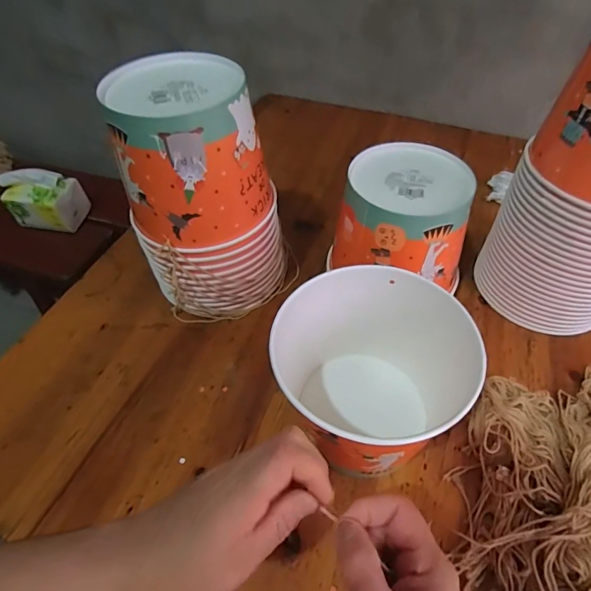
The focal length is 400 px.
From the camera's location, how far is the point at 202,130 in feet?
1.142

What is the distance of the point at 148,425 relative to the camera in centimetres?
42.3

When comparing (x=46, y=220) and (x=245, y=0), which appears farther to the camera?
(x=46, y=220)

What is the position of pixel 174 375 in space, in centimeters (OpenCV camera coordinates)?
(-13.4, 8.9, 45.7)

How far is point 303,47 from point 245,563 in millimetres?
879

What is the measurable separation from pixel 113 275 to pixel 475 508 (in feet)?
1.649

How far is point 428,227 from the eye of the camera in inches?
15.23

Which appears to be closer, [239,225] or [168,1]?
[239,225]

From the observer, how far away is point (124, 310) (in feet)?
1.716

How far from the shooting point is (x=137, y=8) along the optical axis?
0.874 m

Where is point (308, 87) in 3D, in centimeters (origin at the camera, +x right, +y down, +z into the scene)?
(3.1, -43.9, 85.6)

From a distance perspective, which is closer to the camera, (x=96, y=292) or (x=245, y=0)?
(x=96, y=292)

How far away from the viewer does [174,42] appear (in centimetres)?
89.0

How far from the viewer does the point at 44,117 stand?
3.841ft

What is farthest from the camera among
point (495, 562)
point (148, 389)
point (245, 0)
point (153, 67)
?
point (245, 0)

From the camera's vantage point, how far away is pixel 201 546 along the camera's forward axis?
21.6cm

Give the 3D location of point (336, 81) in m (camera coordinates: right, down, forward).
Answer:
(0.085, -0.435, 0.821)

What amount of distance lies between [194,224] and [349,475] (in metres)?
0.283

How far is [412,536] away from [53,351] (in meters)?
0.435

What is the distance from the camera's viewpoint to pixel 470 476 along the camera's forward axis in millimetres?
375

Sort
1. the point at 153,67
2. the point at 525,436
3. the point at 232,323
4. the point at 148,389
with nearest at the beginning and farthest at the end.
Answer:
1. the point at 525,436
2. the point at 153,67
3. the point at 148,389
4. the point at 232,323

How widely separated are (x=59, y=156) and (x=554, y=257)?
1330 mm

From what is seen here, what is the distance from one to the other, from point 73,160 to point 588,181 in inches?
53.53
